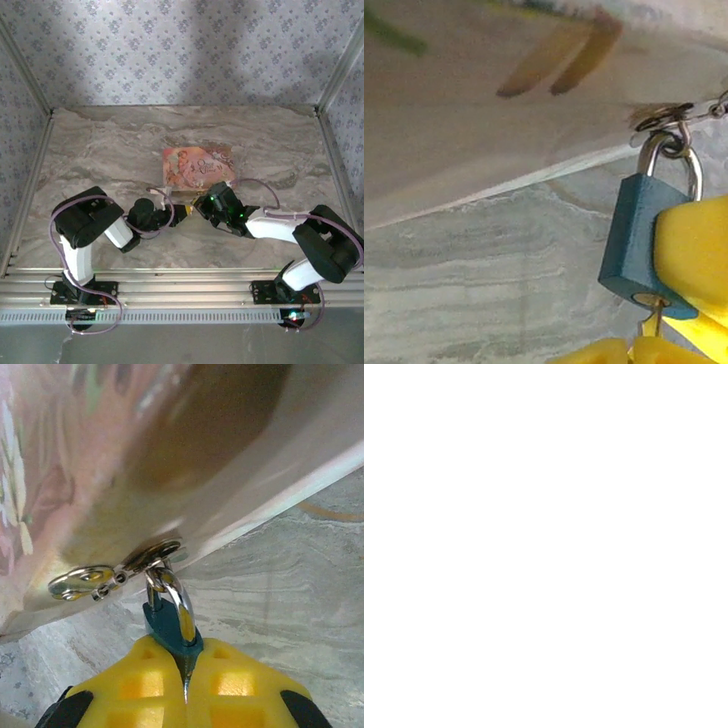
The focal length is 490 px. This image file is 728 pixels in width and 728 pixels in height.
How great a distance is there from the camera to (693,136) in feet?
0.882

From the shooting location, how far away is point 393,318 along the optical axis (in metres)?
0.112

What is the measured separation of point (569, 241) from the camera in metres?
0.162

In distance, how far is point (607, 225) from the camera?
0.589 feet

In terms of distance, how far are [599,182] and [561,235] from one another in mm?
35

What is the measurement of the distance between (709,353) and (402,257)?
7.5 centimetres

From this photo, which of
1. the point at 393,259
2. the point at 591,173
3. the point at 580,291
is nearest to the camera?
the point at 393,259

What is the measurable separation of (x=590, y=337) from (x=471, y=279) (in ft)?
0.149

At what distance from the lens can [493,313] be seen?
0.429ft

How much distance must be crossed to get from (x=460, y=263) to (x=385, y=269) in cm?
2.0

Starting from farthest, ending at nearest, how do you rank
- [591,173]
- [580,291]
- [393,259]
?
[591,173]
[580,291]
[393,259]

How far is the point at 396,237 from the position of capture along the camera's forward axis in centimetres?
12.0

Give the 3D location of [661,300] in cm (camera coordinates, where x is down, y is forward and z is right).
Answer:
(2.5, 10.2, 2.4)

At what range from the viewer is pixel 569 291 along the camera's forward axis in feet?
0.502

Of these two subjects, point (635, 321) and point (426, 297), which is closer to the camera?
point (426, 297)

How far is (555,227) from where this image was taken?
0.159m

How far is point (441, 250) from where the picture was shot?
12.7 centimetres

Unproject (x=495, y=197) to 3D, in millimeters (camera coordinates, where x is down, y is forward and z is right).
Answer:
(5, 147, -14)

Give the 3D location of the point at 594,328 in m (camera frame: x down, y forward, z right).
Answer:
(0.046, 0.155, 0.015)

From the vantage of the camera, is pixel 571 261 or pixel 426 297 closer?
pixel 426 297
